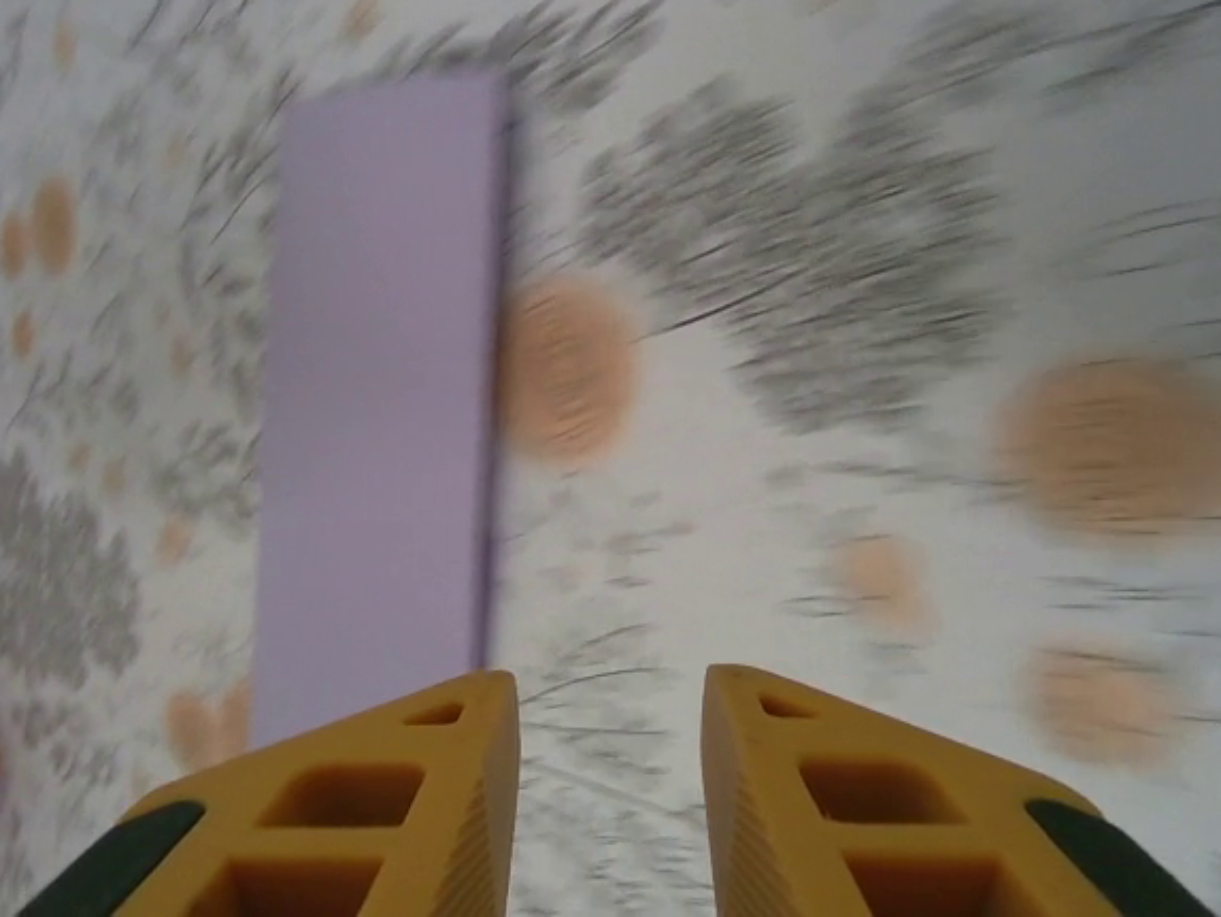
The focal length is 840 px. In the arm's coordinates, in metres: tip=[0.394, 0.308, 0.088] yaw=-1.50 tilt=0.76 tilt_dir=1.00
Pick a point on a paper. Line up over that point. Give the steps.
Paper: pixel (381, 409)
Going straight down, the gripper lands at: (848, 583)
Error right in the picture ≈ -0.125 m
Error up in the picture ≈ 0.029 m
Picture right, in the arm's axes = (cos(yaw), sin(yaw)) = (cos(-1.50), sin(-1.50)) = (0.071, -0.997)
Picture up, in the arm's axes = (-sin(yaw), cos(yaw)) = (0.997, 0.071)
Move = error right · picture right + error up · picture up = -0.125 · (0.071, -0.997) + 0.029 · (0.997, 0.071) = (0.020, 0.127) m
New position = tip + move = (0.394, 0.308) + (0.020, 0.127) = (0.414, 0.435) m
Length of the move = √(0.020² + 0.127²) = 0.129 m
Already lined up (within 0.02 m)? 0.129 ≥ 0.02, so no
